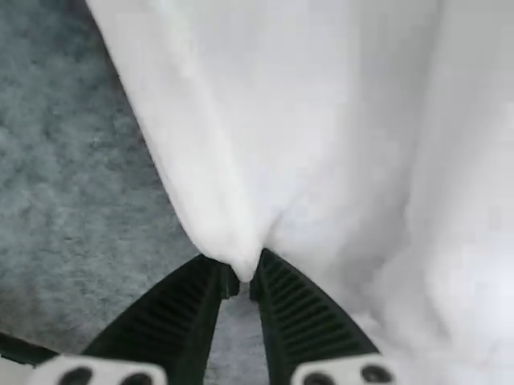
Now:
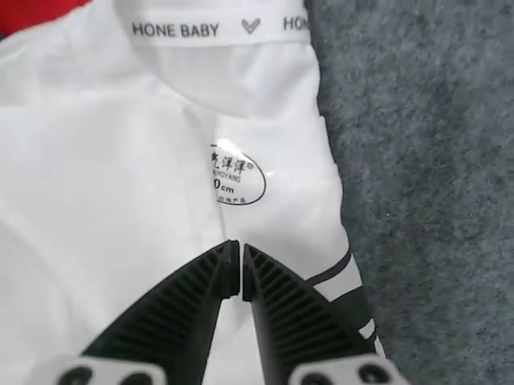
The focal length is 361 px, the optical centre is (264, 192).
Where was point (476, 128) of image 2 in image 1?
out of view
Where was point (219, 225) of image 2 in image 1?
out of view
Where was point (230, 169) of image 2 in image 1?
out of view
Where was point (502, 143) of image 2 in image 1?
out of view
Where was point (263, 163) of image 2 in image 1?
out of view
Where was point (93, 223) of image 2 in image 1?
out of view
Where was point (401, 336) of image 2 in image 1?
out of view
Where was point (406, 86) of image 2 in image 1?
out of view
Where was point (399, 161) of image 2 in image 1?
out of view
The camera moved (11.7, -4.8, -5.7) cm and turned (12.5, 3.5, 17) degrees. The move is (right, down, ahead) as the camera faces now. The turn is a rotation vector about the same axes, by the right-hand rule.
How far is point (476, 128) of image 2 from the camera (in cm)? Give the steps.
Match in image 1: out of view, so can't triangulate
Depth by eye ≈ 15.4 cm
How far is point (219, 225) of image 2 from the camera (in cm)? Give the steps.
Match in image 1: out of view, so can't triangulate
Depth by eye ≈ 13.8 cm
